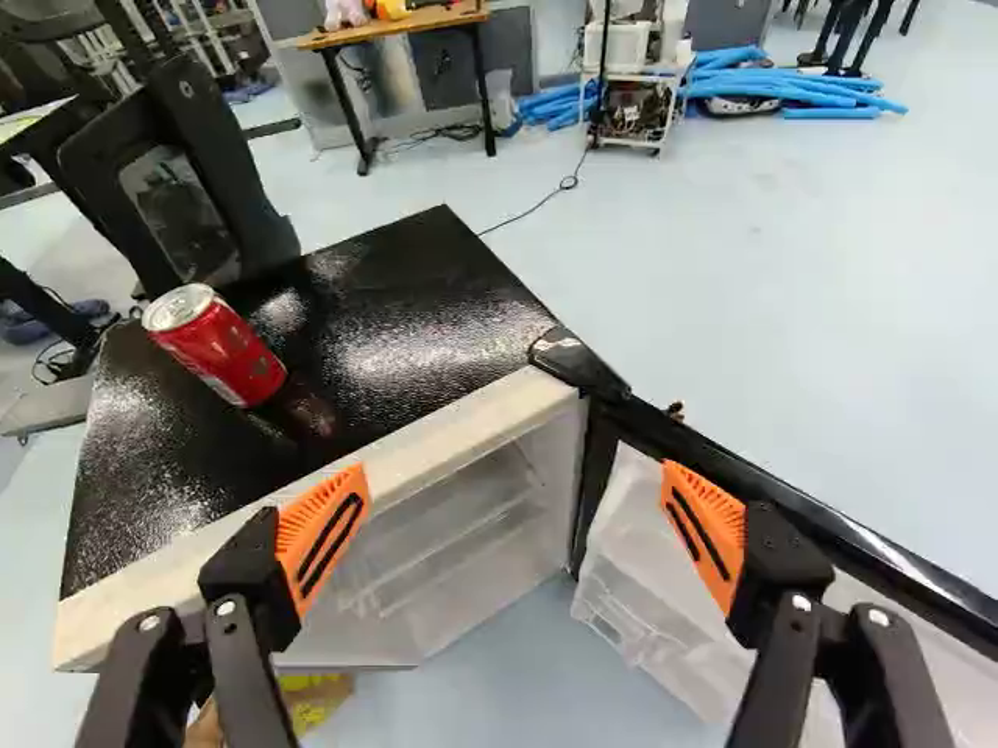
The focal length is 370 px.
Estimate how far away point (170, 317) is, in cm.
28.1
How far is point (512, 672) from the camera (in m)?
0.841
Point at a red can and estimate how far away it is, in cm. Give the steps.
Position in the image: (192, 323)
Endpoints: (191, 369), (243, 318)
Size in the image = √((243 - 191)² + (369 - 318)²) = 73 px
Real size ≈ 5.7 cm
Distance = focal length × real size / size in the image = 370 × 5.7 / 73 = 28.9 cm
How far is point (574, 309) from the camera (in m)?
1.565
